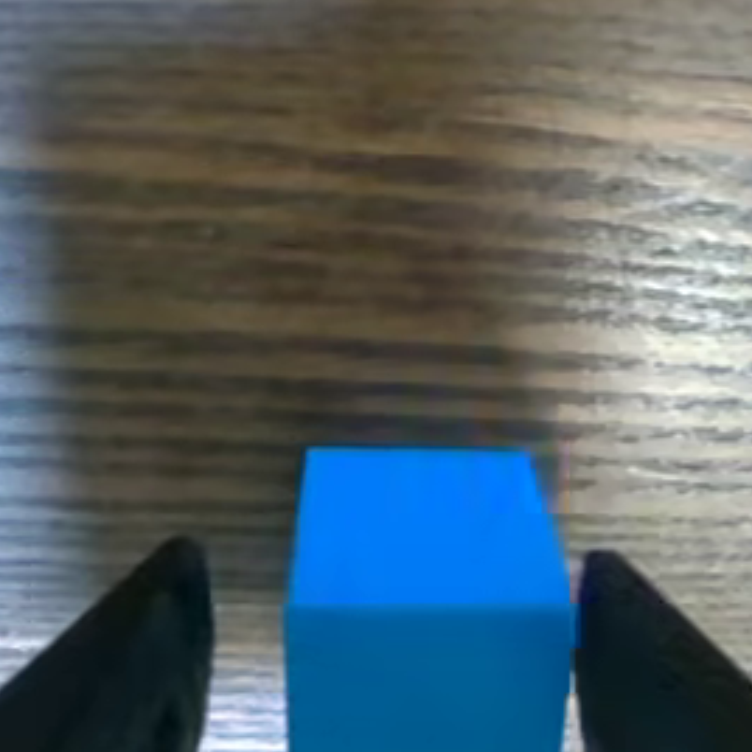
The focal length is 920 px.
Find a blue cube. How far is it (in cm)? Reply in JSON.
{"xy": [430, 624], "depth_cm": 7.8}
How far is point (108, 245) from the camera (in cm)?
9.4
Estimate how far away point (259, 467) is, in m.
0.103
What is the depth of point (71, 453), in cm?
10.2
